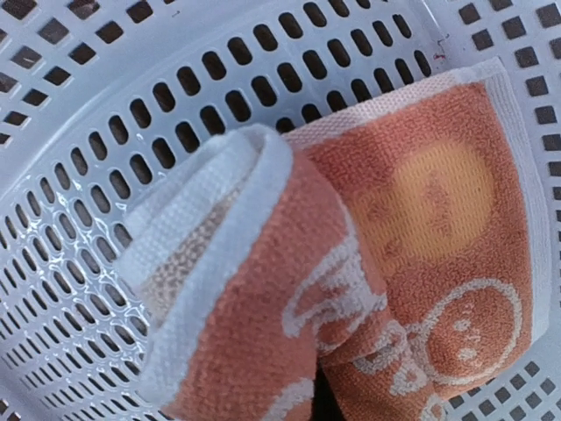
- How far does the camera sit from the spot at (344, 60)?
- Depth: 0.090 m.
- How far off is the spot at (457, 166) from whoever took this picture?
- 0.084 m from the camera.
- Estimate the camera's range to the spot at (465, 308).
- The camera is 0.093 m from the spot at (465, 308).
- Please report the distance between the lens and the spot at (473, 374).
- I'd say 0.095 m.
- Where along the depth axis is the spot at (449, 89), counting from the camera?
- The camera is 0.079 m from the spot at (449, 89).
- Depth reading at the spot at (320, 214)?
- Maybe 0.066 m.
